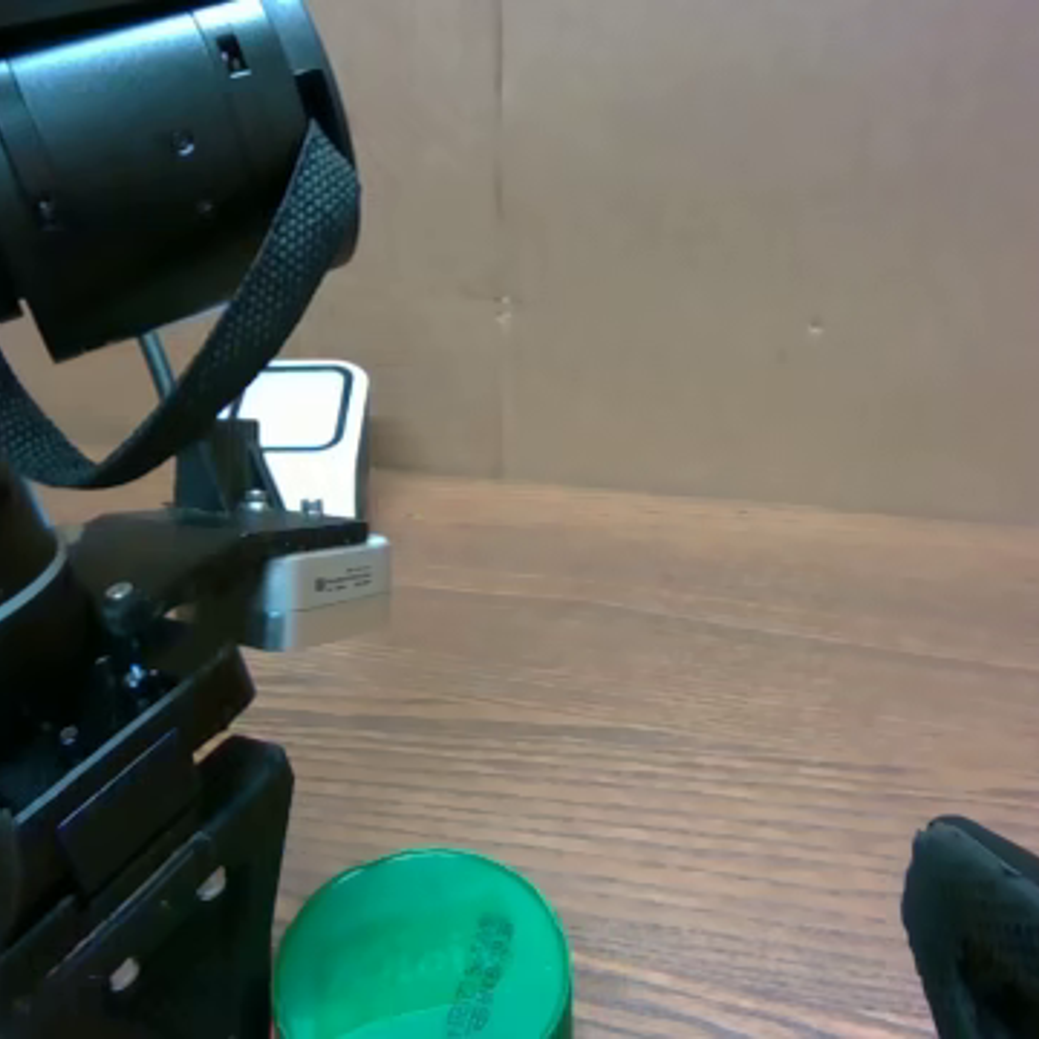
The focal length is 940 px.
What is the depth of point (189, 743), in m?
0.168
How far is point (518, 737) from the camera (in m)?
0.401
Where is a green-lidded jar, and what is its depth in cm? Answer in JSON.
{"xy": [422, 950], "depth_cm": 20.7}
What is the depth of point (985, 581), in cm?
51.6
